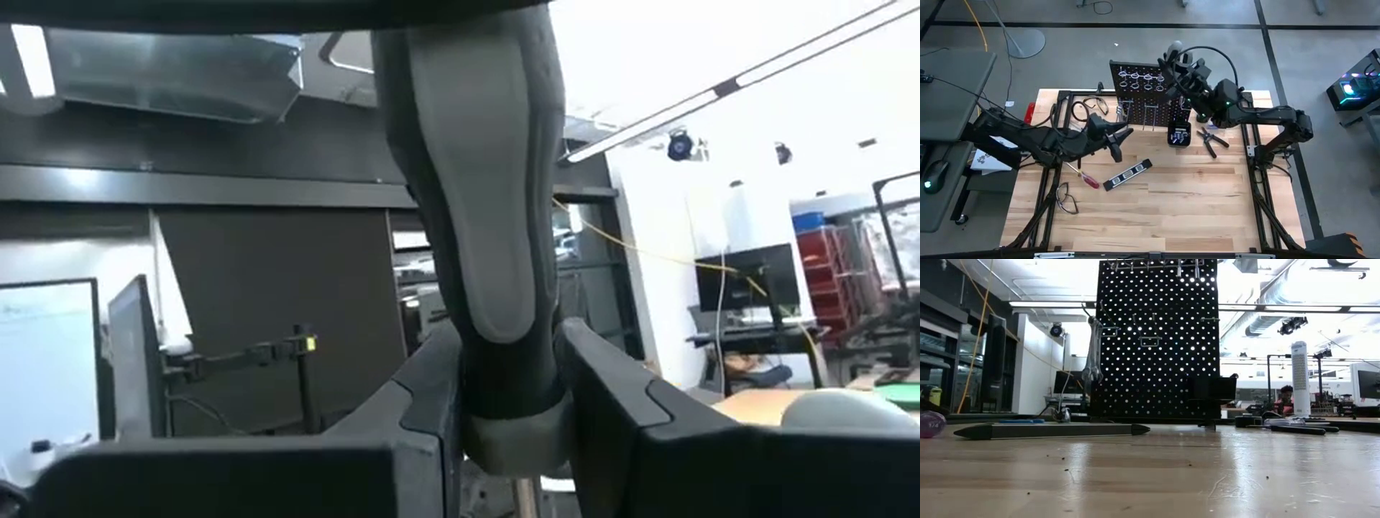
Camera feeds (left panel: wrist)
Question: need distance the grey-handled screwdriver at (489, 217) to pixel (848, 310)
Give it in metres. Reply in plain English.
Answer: roughly 6.03 m

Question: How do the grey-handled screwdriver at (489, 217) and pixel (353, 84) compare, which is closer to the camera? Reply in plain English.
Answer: the grey-handled screwdriver at (489, 217)

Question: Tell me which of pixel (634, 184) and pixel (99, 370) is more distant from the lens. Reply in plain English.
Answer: Pixel (634, 184) sits farther back.

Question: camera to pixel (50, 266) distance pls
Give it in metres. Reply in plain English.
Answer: The depth is 2.46 m.

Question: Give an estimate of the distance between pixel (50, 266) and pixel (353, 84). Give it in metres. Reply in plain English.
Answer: Somewhere around 2.18 m.

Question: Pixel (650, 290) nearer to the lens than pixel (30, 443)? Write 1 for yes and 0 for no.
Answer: 0

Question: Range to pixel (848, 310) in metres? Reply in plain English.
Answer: Looks like 4.68 m.

